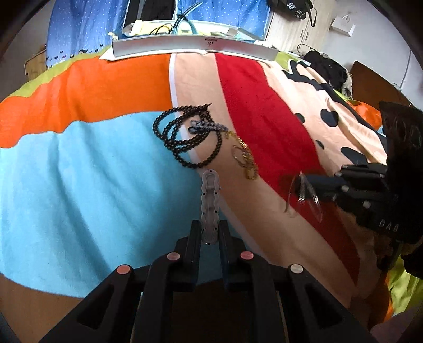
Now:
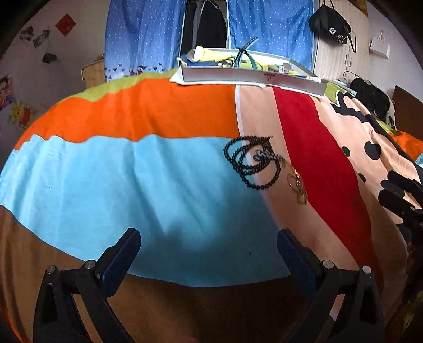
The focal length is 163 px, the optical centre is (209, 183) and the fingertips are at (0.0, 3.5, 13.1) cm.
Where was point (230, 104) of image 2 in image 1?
[164, 74]
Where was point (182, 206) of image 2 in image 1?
[108, 202]
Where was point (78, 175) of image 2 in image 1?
[7, 185]
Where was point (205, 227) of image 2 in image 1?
[136, 224]
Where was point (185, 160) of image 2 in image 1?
[111, 144]
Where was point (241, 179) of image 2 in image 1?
[174, 158]
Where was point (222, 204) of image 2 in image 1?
[155, 192]
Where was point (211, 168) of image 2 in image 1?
[140, 150]
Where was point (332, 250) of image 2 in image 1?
[295, 231]
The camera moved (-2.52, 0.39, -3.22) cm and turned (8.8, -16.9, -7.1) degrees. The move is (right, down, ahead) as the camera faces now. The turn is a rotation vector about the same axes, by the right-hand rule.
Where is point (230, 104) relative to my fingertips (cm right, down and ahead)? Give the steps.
In image 1: (164, 74)
Lens distortion: too large to triangulate
Depth by eye ≈ 27.7 cm
Right of the camera ≈ 4.1 cm
Down from the camera ≈ -14.8 cm
From the fingertips = (right, down, depth) − fingertips = (4.1, -14.8, 27.7) − (0.0, 3.5, 13.1) = (4.1, -18.3, 14.6) cm
Between the fingers? no
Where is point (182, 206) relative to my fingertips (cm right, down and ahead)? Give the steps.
In image 1: (108, 202)
Lens distortion: too large to triangulate
Depth by eye ≈ 18.2 cm
Right of the camera = (x − centre x) × depth ÷ focal length = (182 − 209) × 18.2 ÷ 163 = -3.0 cm
Down from the camera = (y − centre y) × depth ÷ focal length = (206 − 183) × 18.2 ÷ 163 = 2.6 cm
From the fingertips = (right, down, depth) − fingertips = (-3.0, 2.6, 18.2) − (0.0, 3.5, 13.1) = (-3.0, -0.9, 5.1) cm
Between the fingers? no
